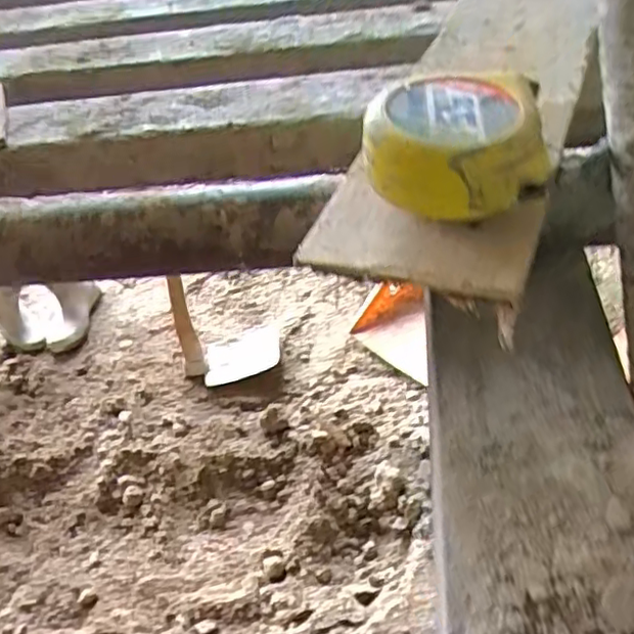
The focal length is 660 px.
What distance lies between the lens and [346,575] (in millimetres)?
1295

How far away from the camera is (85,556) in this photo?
1373mm

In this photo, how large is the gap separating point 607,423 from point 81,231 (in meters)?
0.241

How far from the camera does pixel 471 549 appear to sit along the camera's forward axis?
20.9 cm

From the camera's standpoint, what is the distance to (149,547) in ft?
4.495

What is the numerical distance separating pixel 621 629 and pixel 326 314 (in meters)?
1.629

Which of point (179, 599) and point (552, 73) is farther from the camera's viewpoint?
point (179, 599)

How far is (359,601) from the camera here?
1.194 meters

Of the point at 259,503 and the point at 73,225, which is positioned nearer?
the point at 73,225

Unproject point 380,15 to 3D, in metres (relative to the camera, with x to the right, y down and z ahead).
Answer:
(0.043, -0.201, 0.439)

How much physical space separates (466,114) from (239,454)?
132.8 cm

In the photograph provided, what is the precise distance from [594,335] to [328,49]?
0.247 m

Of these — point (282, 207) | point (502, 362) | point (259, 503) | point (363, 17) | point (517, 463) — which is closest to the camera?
point (517, 463)

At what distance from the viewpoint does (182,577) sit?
131.4cm

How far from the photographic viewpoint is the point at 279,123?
0.345 meters

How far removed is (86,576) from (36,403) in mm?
515

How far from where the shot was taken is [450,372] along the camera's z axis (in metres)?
0.258

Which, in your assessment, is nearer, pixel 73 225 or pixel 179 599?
pixel 73 225

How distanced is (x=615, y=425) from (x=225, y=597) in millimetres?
1176

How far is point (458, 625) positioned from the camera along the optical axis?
0.191 meters

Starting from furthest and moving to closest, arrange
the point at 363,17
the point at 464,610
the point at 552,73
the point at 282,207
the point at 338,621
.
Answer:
1. the point at 338,621
2. the point at 363,17
3. the point at 552,73
4. the point at 282,207
5. the point at 464,610

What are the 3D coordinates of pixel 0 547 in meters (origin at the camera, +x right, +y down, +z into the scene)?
(-0.665, 0.485, 1.384)

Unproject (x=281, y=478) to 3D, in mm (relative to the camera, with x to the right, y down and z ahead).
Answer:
(-77, 351, 1435)
